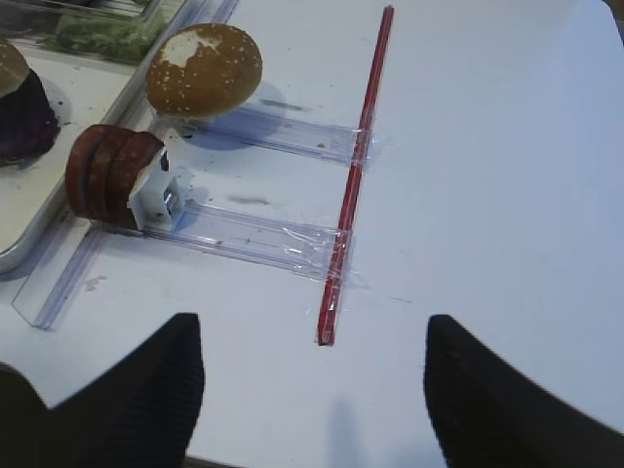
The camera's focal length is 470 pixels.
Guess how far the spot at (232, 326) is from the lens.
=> 29.9 centimetres
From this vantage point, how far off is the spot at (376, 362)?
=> 29.4 centimetres
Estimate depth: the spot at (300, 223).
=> 35.0 centimetres
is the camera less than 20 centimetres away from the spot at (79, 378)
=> No
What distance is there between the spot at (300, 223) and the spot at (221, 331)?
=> 9.7 centimetres
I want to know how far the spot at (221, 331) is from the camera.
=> 29.6 centimetres
